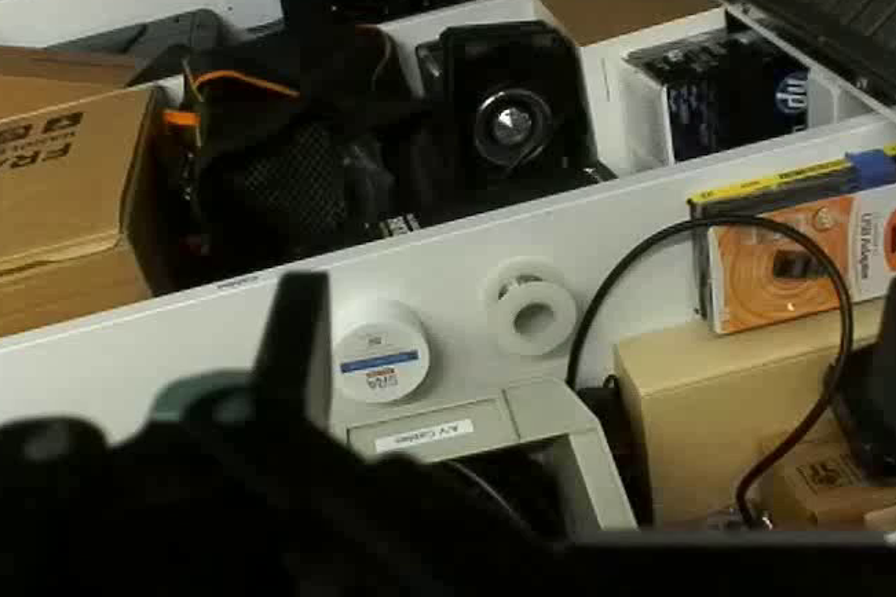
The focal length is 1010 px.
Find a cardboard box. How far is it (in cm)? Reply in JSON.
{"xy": [717, 388], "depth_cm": 62.4}
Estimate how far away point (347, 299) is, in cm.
62.6
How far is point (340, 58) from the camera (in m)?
0.864
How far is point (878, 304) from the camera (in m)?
0.628
